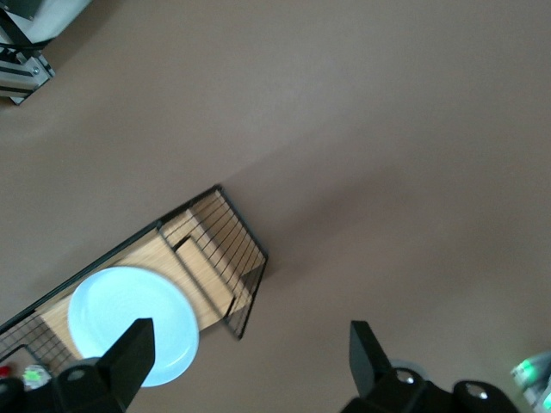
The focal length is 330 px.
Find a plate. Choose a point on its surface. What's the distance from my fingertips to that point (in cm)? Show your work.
Where the fingertips would meet: at (255, 329), depth ≈ 16.4 cm
Plate: at (117, 296), depth ≈ 43.4 cm
Forward = object depth − fingertip depth = 43.4 − 16.4 = 27.0 cm
Right of the fingertips ≈ -19.9 cm
Down from the fingertips ≈ 5.6 cm
Straight-line distance = √(forward² + right² + down²) = √(27.0² + (-19.9)² + 5.6²) = 34.0 cm
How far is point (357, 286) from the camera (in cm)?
59.7
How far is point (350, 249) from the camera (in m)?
0.58
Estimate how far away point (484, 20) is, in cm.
47.8
